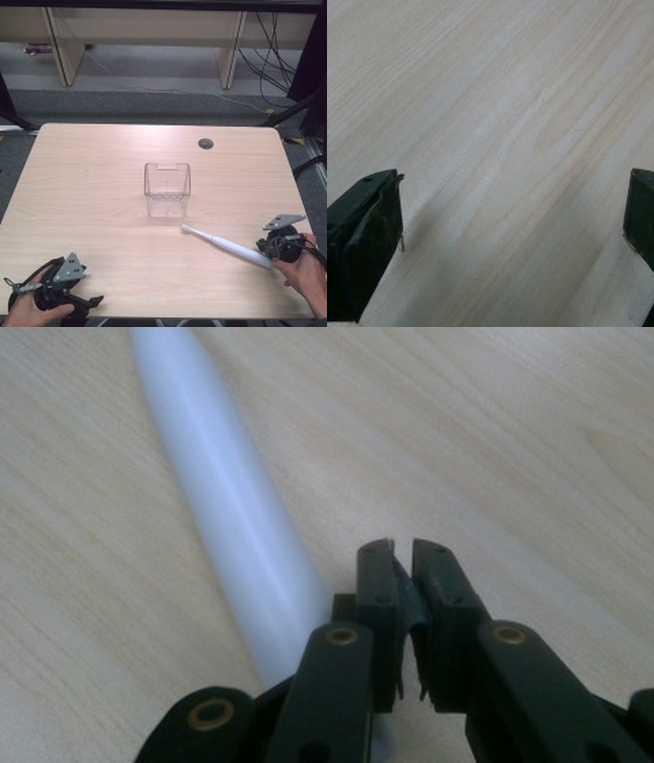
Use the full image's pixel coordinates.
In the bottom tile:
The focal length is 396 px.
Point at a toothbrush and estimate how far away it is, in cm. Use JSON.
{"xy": [229, 518], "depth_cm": 11.7}
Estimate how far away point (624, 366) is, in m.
0.162
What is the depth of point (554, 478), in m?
0.145
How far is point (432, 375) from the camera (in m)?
0.152
